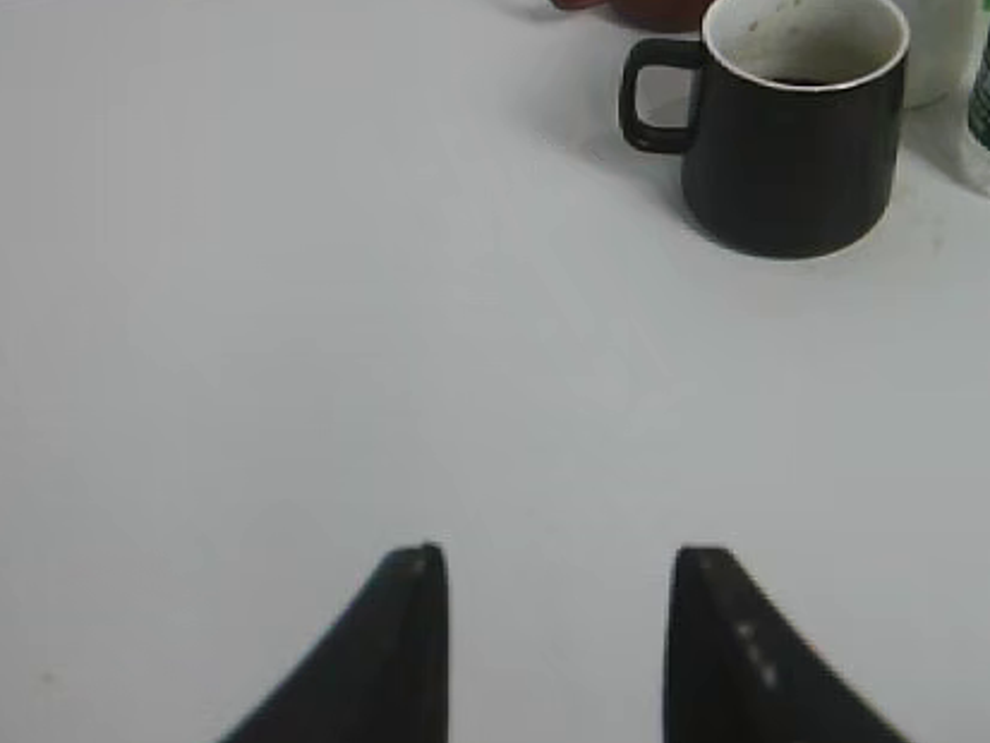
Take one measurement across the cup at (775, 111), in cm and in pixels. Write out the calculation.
Actual size ≈ 11.4 cm
Edges: (619, 94), (898, 126)
Size in pixels = √((898 − 619)² + (126 − 94)²) = 281 px
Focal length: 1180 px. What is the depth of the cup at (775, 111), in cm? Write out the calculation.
Depth = focal length × actual size / size in pixels = 1180 × 11.4 / 281 = 47.9 cm
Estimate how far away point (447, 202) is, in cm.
53.2
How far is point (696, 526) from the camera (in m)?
0.41
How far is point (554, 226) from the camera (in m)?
0.52
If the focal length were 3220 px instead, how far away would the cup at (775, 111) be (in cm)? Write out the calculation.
Depth = focal length × actual size / size in pixels = 3220 × 11.4 / 281 = 130.6 cm
